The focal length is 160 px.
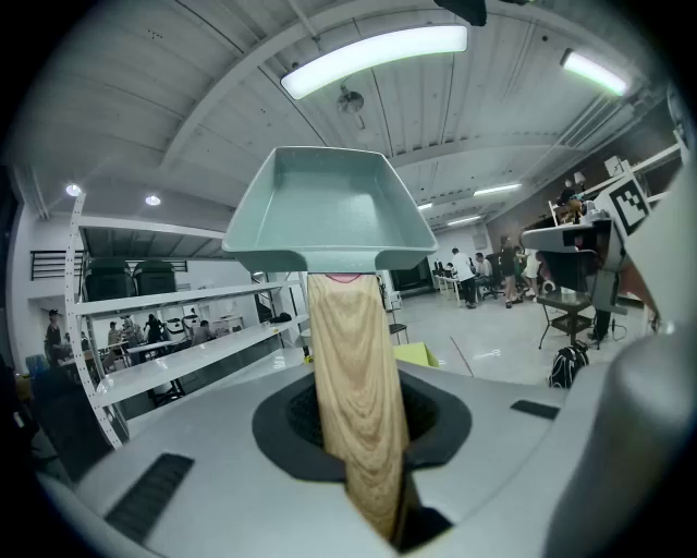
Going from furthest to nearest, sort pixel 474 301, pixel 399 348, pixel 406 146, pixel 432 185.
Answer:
pixel 474 301 > pixel 432 185 > pixel 406 146 > pixel 399 348

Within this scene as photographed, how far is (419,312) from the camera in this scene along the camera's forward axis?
14.402 feet

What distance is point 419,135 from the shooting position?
1.602m

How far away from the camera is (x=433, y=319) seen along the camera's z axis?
3.528 meters

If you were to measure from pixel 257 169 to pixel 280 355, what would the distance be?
2.303 meters

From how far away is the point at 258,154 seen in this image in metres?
1.429

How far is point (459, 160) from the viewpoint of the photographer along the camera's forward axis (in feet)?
7.071

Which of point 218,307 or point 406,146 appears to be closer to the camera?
point 406,146

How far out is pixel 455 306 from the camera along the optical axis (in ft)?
13.025

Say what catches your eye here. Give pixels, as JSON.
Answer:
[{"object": "pan", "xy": [326, 207]}]

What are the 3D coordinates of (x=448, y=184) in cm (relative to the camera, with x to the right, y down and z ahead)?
(211.8, -205.4, 301.5)

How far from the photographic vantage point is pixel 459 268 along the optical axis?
3704 millimetres

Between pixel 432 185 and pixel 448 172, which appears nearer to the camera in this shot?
pixel 448 172

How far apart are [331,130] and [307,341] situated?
260.3 cm

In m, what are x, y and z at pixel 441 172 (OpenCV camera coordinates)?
(1.685, -1.977, 2.538)

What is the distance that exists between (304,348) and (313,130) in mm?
1986

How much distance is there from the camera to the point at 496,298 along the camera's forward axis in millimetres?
3486

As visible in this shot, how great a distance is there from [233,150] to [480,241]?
23.219ft
